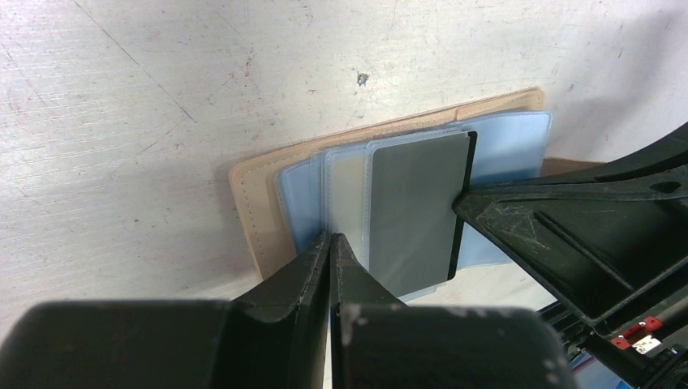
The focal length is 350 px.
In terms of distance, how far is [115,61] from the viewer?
0.309 ft

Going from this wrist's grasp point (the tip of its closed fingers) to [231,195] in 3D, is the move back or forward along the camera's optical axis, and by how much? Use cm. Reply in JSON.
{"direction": "back", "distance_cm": 2.1}

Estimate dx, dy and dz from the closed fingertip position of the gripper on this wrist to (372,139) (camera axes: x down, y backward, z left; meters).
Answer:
(-0.041, 0.005, -0.018)

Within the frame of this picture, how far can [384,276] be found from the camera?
0.179m

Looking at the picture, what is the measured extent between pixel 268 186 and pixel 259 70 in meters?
0.042

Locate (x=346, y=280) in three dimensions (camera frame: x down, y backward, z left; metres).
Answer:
(0.021, -0.090, -0.001)

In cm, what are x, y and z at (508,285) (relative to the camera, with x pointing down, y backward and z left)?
(6.7, -26.8, -12.7)

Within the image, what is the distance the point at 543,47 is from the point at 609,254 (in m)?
0.100

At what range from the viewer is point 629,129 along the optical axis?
24.0 cm

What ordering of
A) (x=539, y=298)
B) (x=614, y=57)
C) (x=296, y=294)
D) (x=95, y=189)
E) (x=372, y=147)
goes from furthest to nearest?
(x=539, y=298) > (x=614, y=57) > (x=372, y=147) > (x=95, y=189) > (x=296, y=294)

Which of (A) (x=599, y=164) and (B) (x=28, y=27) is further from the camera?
(A) (x=599, y=164)

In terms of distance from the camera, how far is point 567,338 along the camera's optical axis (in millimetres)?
372

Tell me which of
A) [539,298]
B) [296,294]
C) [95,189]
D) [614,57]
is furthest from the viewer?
[539,298]

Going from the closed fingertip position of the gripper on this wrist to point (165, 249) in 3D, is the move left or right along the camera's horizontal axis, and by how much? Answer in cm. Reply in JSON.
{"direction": "left", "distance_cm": 5.9}

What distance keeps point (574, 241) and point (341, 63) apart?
0.416 ft

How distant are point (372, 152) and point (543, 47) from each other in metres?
0.102

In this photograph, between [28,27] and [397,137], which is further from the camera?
[397,137]

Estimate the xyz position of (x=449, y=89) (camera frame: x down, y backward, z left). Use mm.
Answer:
(-47, -152, -47)

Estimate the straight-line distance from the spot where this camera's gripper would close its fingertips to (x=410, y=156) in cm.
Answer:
4.9

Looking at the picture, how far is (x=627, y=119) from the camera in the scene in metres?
0.232

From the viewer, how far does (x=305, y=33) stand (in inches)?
4.47

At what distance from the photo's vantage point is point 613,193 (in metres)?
0.143

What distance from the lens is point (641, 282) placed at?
0.144 metres

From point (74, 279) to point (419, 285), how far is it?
0.511 ft

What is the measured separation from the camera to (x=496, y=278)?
25.4 centimetres

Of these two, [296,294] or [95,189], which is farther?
[95,189]

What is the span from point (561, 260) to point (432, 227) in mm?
59
